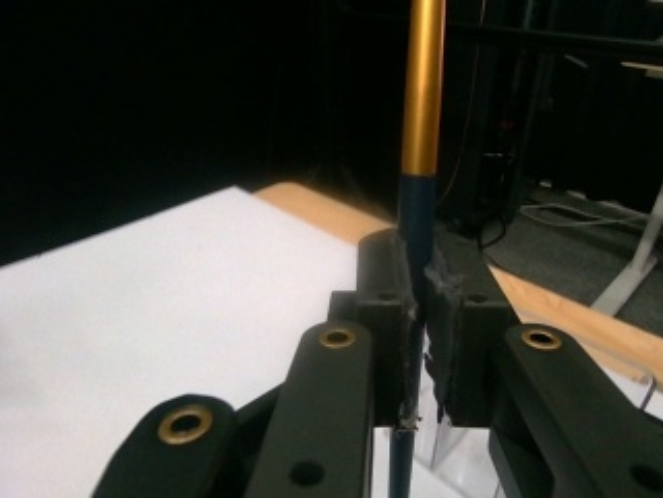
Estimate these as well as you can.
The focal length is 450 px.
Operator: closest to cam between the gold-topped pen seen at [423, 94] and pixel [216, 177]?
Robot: The nearer one is the gold-topped pen seen at [423, 94].
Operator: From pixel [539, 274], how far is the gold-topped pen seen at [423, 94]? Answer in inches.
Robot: 63.4 inches
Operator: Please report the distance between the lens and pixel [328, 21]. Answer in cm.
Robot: 134.1 centimetres or so.
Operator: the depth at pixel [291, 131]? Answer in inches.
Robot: Looks like 61.8 inches.
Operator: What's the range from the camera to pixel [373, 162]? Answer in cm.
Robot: I'd say 176.3 centimetres.
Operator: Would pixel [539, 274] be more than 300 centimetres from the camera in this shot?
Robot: No
